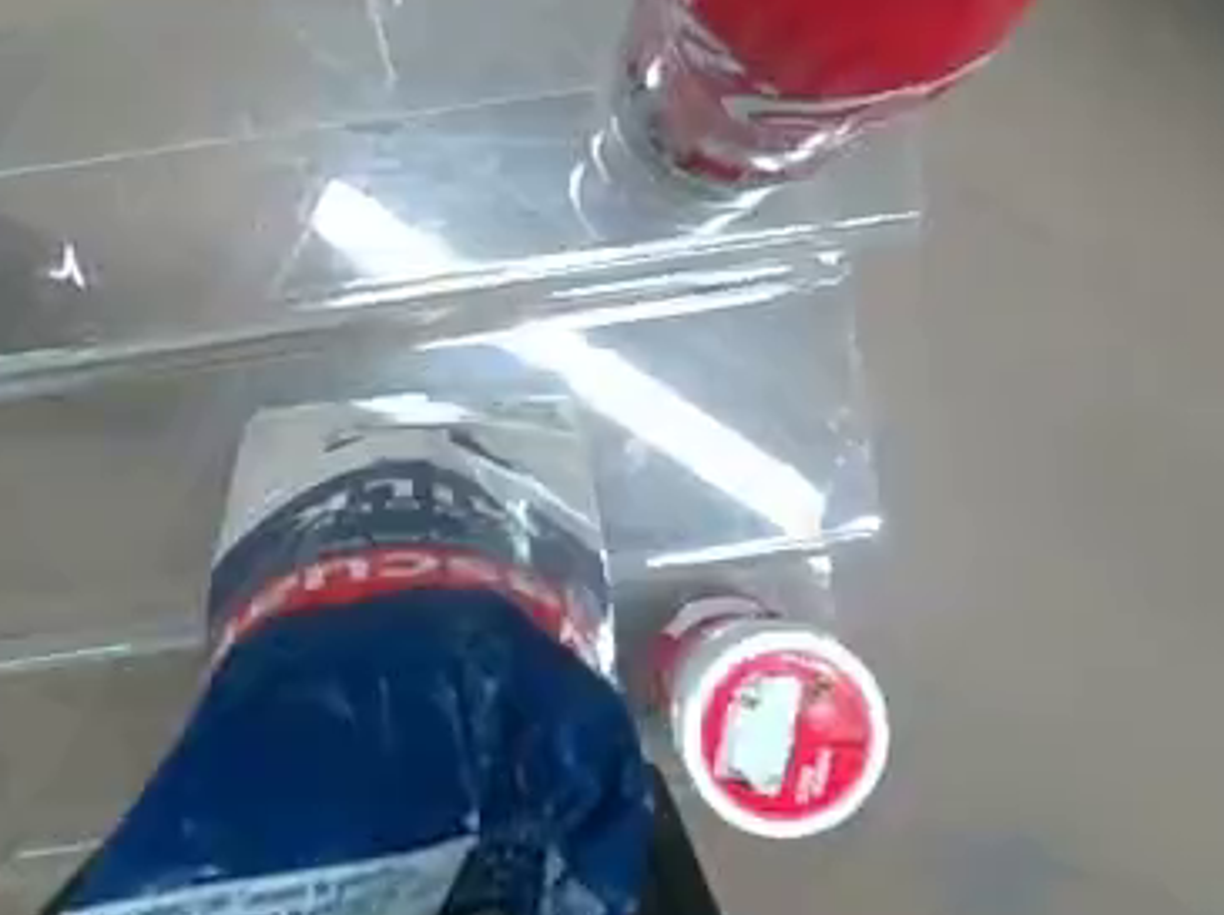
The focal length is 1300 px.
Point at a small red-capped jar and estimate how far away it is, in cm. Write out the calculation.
Pixel: (766, 722)
Endpoints: (673, 741), (876, 685)
Size in pixels = sqrt((876 - 673)**2 + (741 - 685)**2) = 211 px
Physical size ~ 5.5 cm
Depth = focal length * physical size / size in pixels = 1300 * 5.5 / 211 = 33.9 cm
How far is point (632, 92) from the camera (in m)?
0.262
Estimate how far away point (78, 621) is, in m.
0.444
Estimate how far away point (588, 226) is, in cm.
29.5
